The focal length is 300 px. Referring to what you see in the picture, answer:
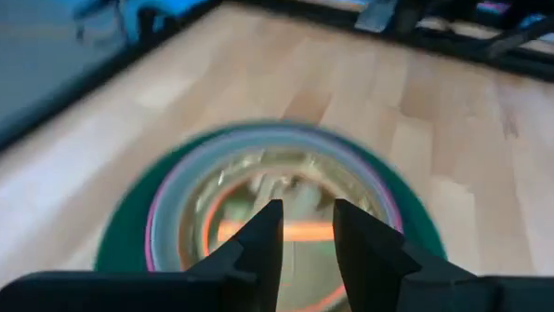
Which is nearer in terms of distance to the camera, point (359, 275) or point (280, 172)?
point (359, 275)

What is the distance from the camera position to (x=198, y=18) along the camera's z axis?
1.844 feet

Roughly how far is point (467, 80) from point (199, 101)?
0.432 m

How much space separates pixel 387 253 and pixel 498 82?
1.888ft

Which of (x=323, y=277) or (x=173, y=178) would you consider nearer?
(x=323, y=277)

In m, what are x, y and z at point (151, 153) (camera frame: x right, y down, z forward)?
(-0.137, -0.003, 0.331)

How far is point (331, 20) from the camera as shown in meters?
0.582

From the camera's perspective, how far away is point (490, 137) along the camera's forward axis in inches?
15.63

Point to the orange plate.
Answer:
[225,232]

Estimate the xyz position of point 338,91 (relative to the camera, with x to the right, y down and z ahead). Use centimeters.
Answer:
(9.0, -9.4, 44.0)

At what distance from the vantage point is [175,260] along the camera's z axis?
0.206 m

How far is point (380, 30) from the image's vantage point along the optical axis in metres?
0.562

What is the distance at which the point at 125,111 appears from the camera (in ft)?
1.229

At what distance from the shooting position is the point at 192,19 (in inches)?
21.64

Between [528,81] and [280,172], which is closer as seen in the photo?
[280,172]

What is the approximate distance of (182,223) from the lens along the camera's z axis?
226 mm

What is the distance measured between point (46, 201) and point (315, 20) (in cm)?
52.8

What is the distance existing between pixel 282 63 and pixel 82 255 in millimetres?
369
